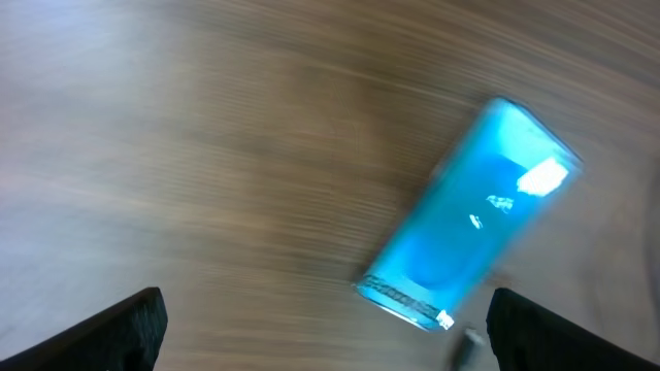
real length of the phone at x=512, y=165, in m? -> 0.152 metres
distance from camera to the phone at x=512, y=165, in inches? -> 7.9 inches
